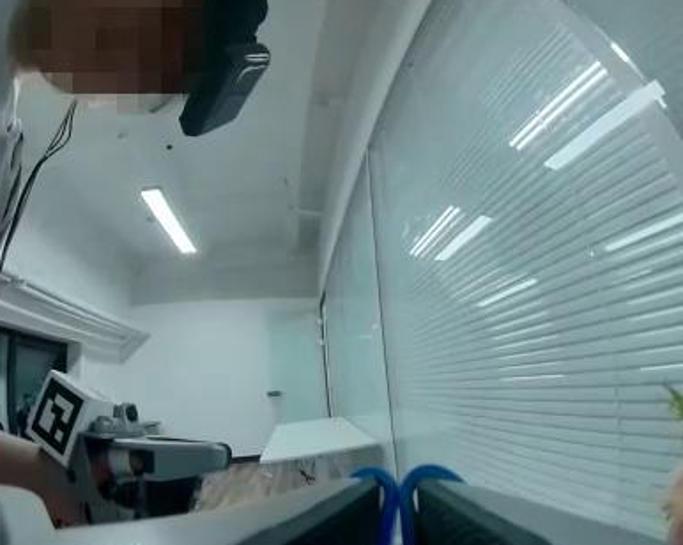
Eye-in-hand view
Q1. I want to know how far the surface at 491,338 is from the camera.
A: 0.4 ft B: 1.6 ft C: 1.0 ft D: 0.6 ft
A1. B

Q2. Please tell me the depth of the surface at 367,213 as seen from the camera.
A: 5.0 ft B: 3.0 ft C: 8.4 ft D: 14.0 ft
A2. A

Q3. Does the surface at 568,199 fall at a range of less than 0.7 ft from the camera?
A: Yes B: No
A3. B

Q4. Give me the range from the camera to the surface at 191,430.
A: 21.7 ft B: 11.2 ft C: 5.8 ft
A4. B

Q5. what's the real distance the surface at 278,345 to the surface at 491,338
A: 13.0 ft B: 7.2 ft
A5. A

Q6. Please tell me the depth of the surface at 278,345 as seen from the camera.
A: 13.5 ft B: 24.6 ft C: 7.4 ft
A6. A

